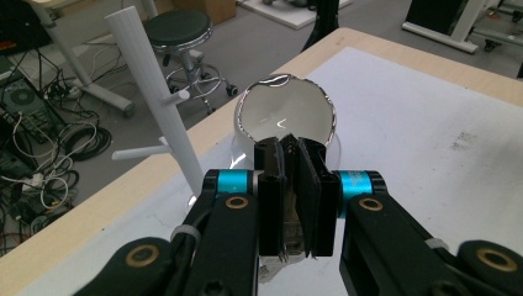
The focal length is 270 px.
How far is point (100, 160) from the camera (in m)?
1.27
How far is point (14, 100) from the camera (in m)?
1.20
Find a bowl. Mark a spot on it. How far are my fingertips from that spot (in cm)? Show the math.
Where the fingertips would meet: at (284, 165), depth ~ 11.4 cm
Bowl: at (284, 107), depth ~ 40.0 cm
Forward = object depth - fingertip depth = 40.0 - 11.4 = 28.6 cm
Right of the fingertips ~ 2.4 cm
Down from the fingertips ~ -6.7 cm
Total distance = sqrt(forward**2 + right**2 + down**2) = sqrt(28.6**2 + 2.4**2 + (-6.7)**2) = 29.5 cm
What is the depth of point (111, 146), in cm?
132.8
